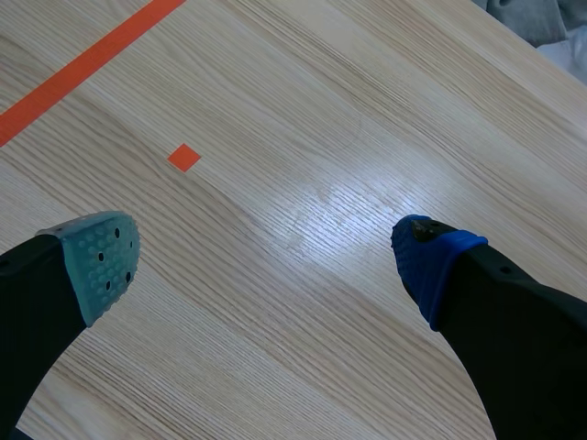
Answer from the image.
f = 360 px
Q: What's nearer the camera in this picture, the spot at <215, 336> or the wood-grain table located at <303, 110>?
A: spot at <215, 336>
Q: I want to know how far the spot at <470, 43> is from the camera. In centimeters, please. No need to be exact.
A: 43
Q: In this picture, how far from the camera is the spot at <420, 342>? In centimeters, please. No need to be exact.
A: 30
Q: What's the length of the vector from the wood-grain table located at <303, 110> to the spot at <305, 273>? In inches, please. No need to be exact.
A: 6
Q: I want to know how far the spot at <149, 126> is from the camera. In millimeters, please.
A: 303
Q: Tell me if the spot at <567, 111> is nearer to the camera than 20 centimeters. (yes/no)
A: No
